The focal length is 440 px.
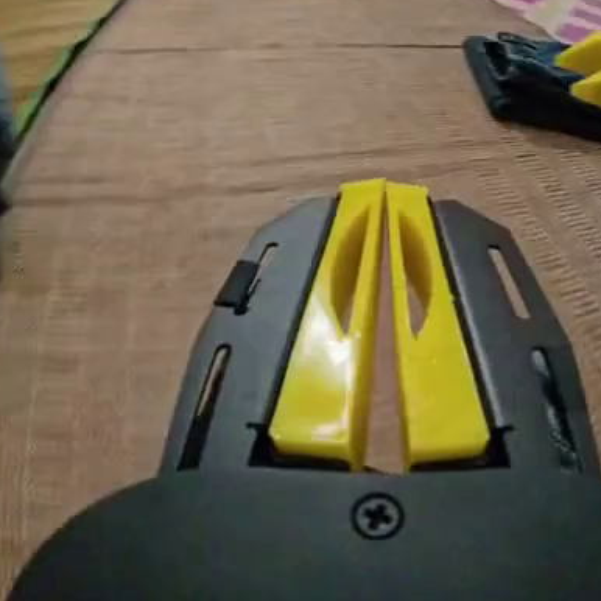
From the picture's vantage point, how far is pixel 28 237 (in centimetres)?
34.7

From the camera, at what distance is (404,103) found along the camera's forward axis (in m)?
0.486

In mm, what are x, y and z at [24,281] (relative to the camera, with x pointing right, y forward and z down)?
(-219, 322, -3)

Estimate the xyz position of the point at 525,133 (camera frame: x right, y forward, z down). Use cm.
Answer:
(26.7, 44.9, -19.2)

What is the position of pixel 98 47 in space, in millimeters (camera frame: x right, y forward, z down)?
(-334, 579, -363)

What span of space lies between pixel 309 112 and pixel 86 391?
365 millimetres

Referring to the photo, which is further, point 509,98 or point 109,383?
point 509,98

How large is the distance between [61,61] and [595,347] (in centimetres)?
73.0

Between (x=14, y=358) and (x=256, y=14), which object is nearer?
(x=14, y=358)

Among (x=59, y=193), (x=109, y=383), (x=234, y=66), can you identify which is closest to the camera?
(x=109, y=383)

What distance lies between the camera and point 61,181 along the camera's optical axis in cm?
38.9

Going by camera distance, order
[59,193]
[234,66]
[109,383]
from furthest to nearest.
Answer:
[234,66] → [59,193] → [109,383]

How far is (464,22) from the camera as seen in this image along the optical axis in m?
0.711

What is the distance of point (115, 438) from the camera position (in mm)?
259

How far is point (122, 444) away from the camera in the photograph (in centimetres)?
25.7

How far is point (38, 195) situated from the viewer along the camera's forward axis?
1.239 ft

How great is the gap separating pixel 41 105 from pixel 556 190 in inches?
24.19

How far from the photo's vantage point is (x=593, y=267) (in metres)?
0.321

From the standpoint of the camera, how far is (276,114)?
46.4 cm

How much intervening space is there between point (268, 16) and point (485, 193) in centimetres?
55.4

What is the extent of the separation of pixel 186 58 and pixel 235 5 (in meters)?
0.276

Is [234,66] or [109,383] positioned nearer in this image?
[109,383]

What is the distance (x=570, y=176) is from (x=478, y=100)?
179mm
